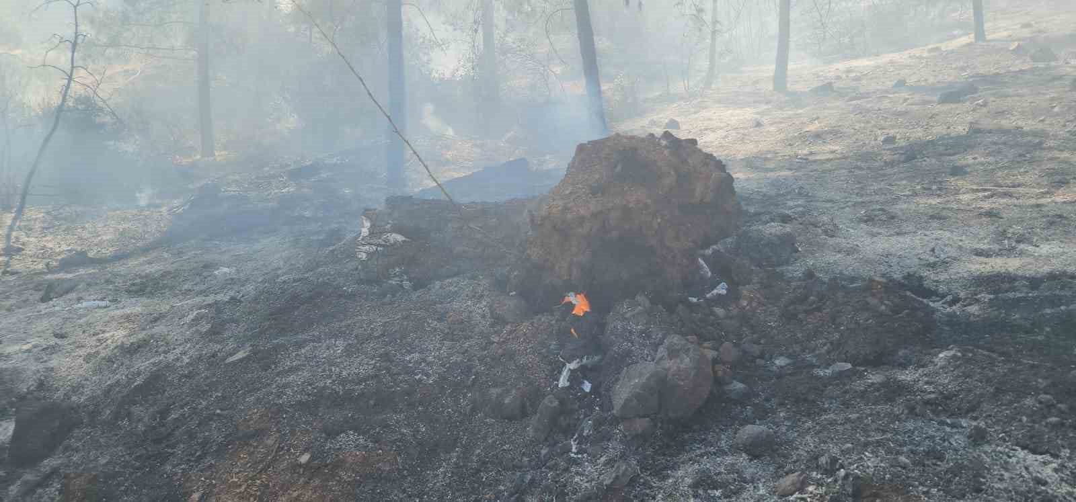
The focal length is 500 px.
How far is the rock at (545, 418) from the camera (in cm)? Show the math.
Edge pixels: (555, 396), (536, 440)
Actual size ≈ 33.6 cm
Size in pixels = √((555 − 536)² + (440 − 396)²) = 48 px
Distance from the camera = focal length × actual size ÷ size in pixels = 500 × 33.6 ÷ 48 = 350.0 cm
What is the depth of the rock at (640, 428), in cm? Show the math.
Edge pixels: (621, 429), (656, 424)
Actual size ≈ 22.1 cm
Size in pixels = √((656 − 621)² + (429 − 424)²) = 35 px
Distance from the camera = focal length × actual size ÷ size in pixels = 500 × 22.1 ÷ 35 = 315.7 cm
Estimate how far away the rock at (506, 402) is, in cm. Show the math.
Edge pixels: (485, 404), (527, 404)
Actual size ≈ 30.8 cm
Size in pixels = 527 − 485 = 42 px
Distance from the camera = focal length × actual size ÷ size in pixels = 500 × 30.8 ÷ 42 = 366.7 cm
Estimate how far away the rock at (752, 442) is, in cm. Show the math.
Edge pixels: (734, 440), (776, 440)
Actual size ≈ 24.1 cm
Size in pixels = 776 − 734 = 42 px
Distance from the camera = focal length × actual size ÷ size in pixels = 500 × 24.1 ÷ 42 = 286.9 cm
